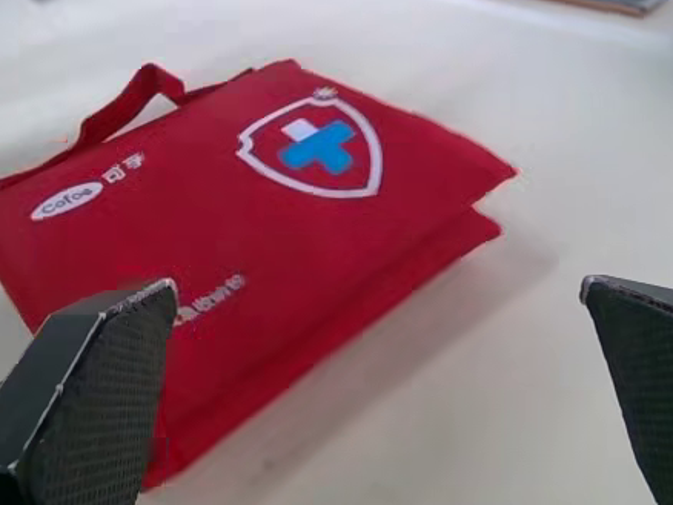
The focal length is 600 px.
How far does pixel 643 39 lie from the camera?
446mm

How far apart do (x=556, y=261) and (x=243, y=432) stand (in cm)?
15.0

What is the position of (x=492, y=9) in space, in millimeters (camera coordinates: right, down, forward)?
(128, -199, 500)

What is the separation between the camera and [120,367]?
76 mm

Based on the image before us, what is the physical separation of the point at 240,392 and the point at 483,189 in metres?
0.124

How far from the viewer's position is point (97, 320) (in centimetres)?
7.3

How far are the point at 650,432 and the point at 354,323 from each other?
13.8cm

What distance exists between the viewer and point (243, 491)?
18.6 centimetres

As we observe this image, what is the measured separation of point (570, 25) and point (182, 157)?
35.1 cm

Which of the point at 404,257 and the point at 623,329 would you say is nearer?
the point at 623,329

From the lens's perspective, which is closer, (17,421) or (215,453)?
(17,421)

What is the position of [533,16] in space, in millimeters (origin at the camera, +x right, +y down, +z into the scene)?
(157, -189, 488)

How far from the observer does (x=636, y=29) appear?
45.9 cm

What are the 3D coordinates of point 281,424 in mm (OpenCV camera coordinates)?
(-19, 59, 204)

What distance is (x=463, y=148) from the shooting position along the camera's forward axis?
0.846ft

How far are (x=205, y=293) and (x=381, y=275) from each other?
0.064 meters

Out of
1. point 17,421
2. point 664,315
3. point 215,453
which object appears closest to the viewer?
point 17,421

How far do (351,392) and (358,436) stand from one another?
1.9cm

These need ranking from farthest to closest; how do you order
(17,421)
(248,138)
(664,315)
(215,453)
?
(248,138) → (215,453) → (664,315) → (17,421)

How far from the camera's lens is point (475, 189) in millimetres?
243

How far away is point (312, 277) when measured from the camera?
21.4cm

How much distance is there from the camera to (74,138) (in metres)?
0.367
